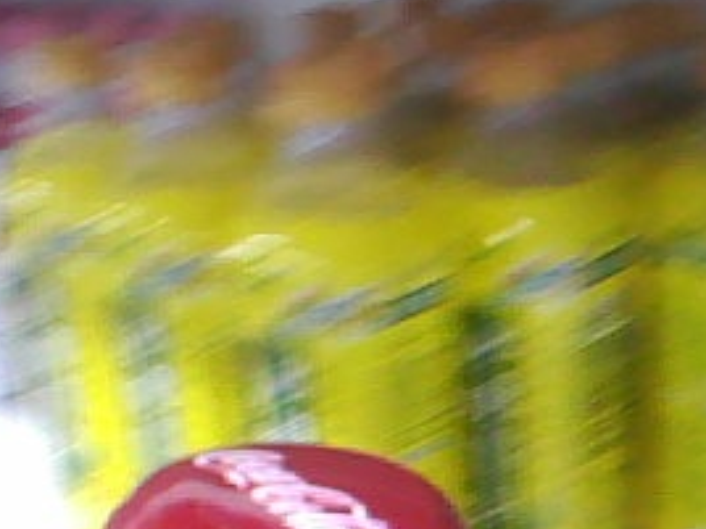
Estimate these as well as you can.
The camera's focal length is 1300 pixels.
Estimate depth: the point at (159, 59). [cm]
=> It's about 51.8 centimeters away.
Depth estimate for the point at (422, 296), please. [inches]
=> About 15.7 inches from the camera.
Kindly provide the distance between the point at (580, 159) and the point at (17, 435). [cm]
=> The distance is about 39.6 centimeters.
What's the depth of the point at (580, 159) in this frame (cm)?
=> That's 43.1 centimeters.
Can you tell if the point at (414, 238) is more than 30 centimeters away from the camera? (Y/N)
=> Y
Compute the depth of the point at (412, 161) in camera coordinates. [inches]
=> Somewhere near 16.8 inches.
